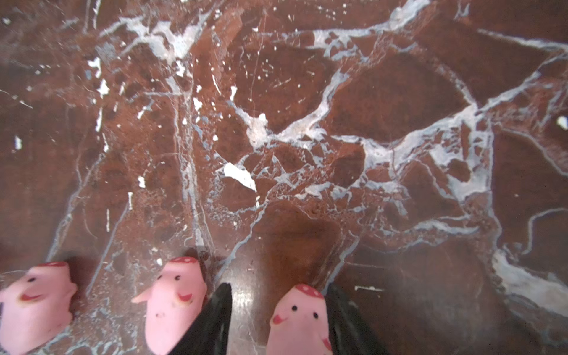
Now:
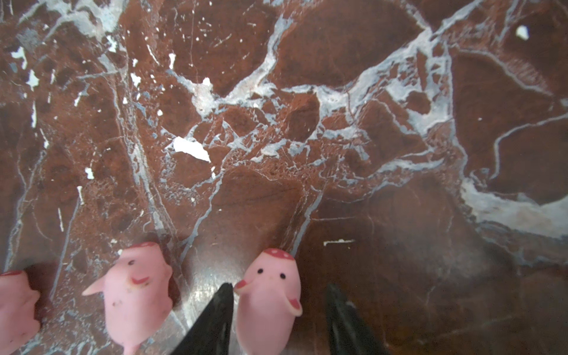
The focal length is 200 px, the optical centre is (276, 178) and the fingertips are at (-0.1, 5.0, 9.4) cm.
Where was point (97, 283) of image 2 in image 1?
[144, 292]
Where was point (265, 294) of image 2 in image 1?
[299, 332]
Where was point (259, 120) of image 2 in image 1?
[306, 160]
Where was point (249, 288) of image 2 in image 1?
[284, 325]
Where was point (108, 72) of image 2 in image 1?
[173, 93]
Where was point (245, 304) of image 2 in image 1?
[281, 341]
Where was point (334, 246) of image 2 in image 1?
[364, 292]
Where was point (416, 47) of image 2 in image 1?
[461, 119]
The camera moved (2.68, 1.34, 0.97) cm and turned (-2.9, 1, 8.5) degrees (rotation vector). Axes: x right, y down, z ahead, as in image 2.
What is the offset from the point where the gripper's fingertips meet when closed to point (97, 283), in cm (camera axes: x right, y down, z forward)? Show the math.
Match in image 1: (144, 292)
Lens distortion: small
With the camera's turn undone = (144, 292) rotated by (2.9, -1, -8.5) degrees = (160, 298)
Disparity in x = 160 - 97 = 63 px
Pixels from centre = 160 - 276 = -116 px
Depth = (focal length * move right - pixels from centre * move ahead) / disparity = (200 * 2.68 - (-116) * 0.97) / 63 = (536 - (-112.52)) / 63 = 648.52 / 63 = 10.3 cm
Right of the camera ~ -9.2 cm
Down from the camera ~ 5.1 cm
From the fingertips = (right, down, depth) - fingertips = (-9.2, 5.1, 10.3) - (-0.1, 5.0, 9.4) = (-9.1, 0.1, 0.9) cm
Between the fingers? no
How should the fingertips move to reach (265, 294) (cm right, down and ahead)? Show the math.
Match in image 1: (299, 332)
Lens distortion: small
With the camera's turn undone = (299, 332) rotated by (2.9, -1, -8.5) degrees = (316, 312)
Disparity in x = 316 - 265 = 51 px
Pixels from centre = 316 - 276 = 40 px
Depth = (focal length * move right - pixels from centre * move ahead) / disparity = (200 * 2.68 - 40 * 0.97) / 51 = (536 - 38.8) / 51 = 497.2 / 51 = 9.7 cm
Right of the camera ~ -0.5 cm
Down from the camera ~ 5.2 cm
From the fingertips = (right, down, depth) - fingertips = (-0.5, 5.2, 9.7) - (-0.1, 5.0, 9.4) = (-0.4, 0.2, 0.3) cm
Between the fingers? yes
